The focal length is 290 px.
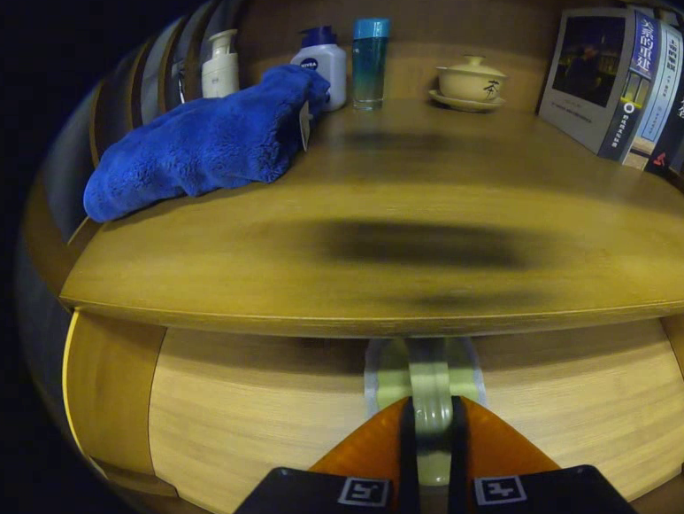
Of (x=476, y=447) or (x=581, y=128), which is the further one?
(x=581, y=128)

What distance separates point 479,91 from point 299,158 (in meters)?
0.224

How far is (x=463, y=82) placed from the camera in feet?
0.778

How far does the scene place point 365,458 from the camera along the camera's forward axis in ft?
0.236

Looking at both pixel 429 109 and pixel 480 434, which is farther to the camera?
pixel 429 109

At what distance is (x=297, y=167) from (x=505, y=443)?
0.185 metres

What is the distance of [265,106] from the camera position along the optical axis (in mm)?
151

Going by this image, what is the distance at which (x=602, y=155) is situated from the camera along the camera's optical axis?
16.1cm

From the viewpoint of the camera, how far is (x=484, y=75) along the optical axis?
0.222 m

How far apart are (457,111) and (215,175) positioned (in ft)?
0.856

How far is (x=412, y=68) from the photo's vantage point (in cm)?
29.8

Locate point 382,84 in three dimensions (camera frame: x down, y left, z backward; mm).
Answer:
(-232, -25, -274)

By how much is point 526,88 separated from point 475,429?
0.435 metres

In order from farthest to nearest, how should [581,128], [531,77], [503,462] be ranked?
[531,77], [581,128], [503,462]

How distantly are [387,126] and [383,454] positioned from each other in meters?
0.247

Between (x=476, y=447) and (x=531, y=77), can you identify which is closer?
(x=476, y=447)

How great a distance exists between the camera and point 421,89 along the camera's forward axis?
1.039 ft

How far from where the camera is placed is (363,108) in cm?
28.8

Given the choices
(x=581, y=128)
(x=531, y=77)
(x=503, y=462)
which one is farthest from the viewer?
(x=531, y=77)

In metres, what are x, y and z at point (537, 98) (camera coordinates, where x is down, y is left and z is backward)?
(-0.267, -0.237, -0.266)

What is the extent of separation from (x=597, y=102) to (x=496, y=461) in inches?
12.54

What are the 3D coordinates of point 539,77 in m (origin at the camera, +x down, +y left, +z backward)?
(-0.298, -0.228, -0.241)

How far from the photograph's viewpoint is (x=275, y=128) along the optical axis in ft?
0.508
